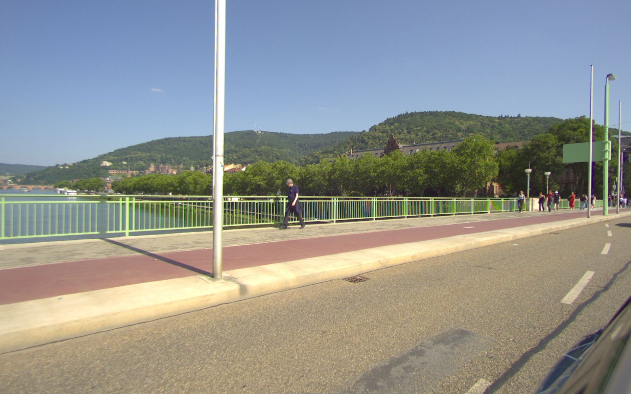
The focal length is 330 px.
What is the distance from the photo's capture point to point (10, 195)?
703cm

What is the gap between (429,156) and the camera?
75961mm

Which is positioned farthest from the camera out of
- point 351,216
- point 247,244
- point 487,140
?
point 487,140

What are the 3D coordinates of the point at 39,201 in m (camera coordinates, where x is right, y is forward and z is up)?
(-6.14, 7.36, -0.18)

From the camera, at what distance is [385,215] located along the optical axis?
15265 mm

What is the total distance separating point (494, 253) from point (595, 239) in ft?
20.0

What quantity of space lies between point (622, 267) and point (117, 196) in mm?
11733

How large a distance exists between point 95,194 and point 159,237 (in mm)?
1797

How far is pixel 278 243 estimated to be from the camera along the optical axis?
26.3 feet

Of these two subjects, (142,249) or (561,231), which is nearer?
(142,249)

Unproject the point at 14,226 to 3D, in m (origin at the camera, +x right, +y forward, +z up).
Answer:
(-6.42, 7.06, -0.69)

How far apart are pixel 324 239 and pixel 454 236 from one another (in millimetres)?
4349

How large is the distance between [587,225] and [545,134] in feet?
242

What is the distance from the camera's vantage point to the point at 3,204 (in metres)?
6.97

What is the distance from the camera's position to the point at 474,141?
7339 cm

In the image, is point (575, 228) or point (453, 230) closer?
point (453, 230)

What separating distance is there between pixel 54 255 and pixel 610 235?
1776 cm

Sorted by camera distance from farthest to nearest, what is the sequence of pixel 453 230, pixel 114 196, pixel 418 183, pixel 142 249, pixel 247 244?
pixel 418 183 > pixel 453 230 > pixel 114 196 > pixel 247 244 > pixel 142 249

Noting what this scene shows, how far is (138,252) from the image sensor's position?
6560 millimetres

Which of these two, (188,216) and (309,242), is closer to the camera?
(309,242)

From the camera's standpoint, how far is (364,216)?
1434 centimetres

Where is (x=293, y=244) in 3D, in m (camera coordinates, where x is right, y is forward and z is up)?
(-0.43, 7.81, -1.18)

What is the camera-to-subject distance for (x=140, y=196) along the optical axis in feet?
28.4
